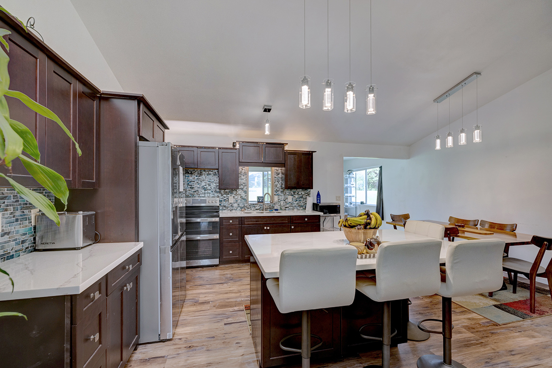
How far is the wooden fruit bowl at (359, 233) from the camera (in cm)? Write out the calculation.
Opposite edges: (341, 227), (378, 229)
Physical span ≈ 29.3 cm
Apparent span = √((378 - 341)² + (229 - 227)²) = 37 px
Focal length ≈ 250 px
Distance = focal length · physical span / apparent span = 250 · 29.3 / 37 = 198.0 cm
